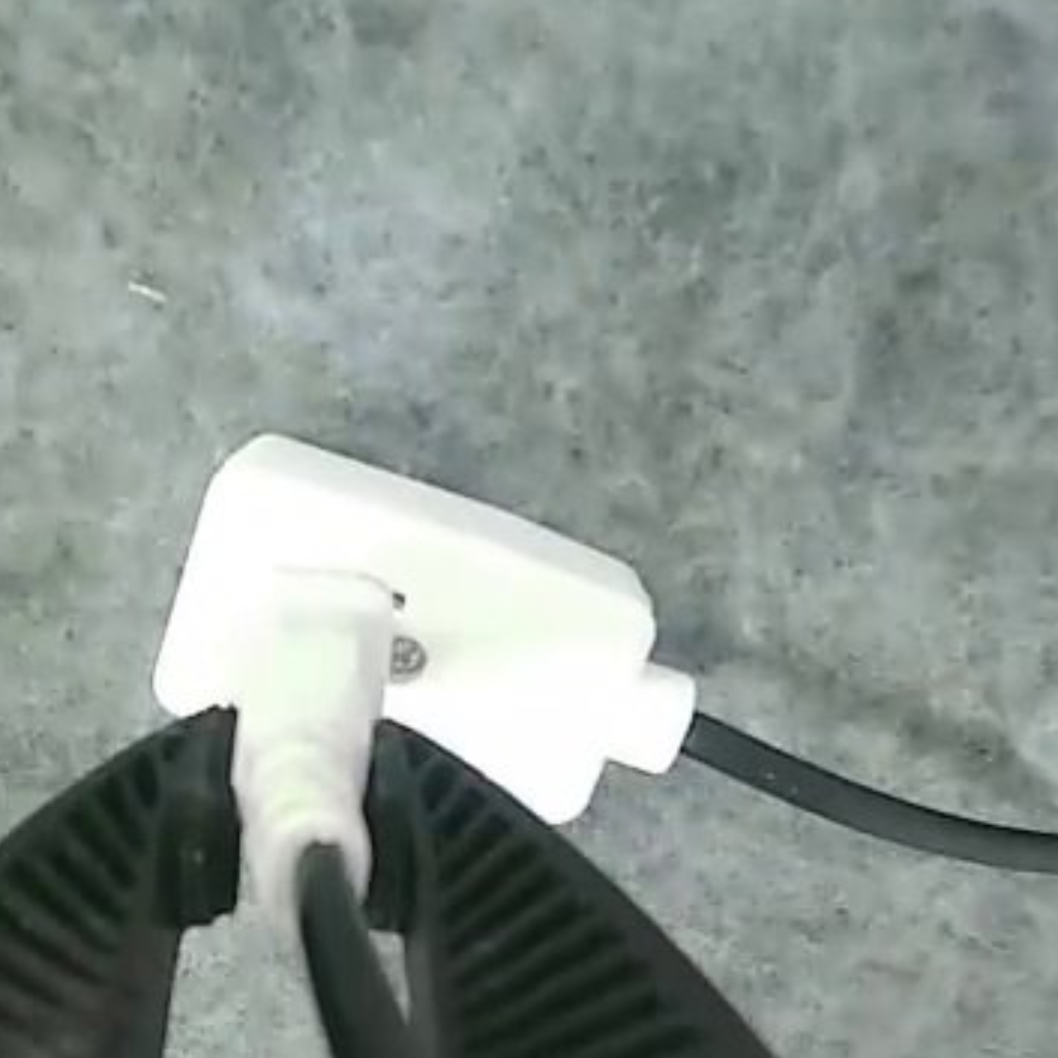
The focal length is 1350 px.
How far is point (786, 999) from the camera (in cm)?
17.5
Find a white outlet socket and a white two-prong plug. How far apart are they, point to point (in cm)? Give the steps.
White outlet socket: pixel (448, 612), depth ≈ 14.6 cm
White two-prong plug: pixel (307, 684), depth ≈ 13.3 cm
Difference in the image plane ≈ 1.6 cm
Depth difference = 14.6 − 13.3 = 1.3 cm
Distance = √(difference in the image plane² + depth difference²) = √(1.6² + 1.3²) = 2.1 cm
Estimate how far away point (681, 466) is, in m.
0.154
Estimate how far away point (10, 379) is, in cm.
15.5
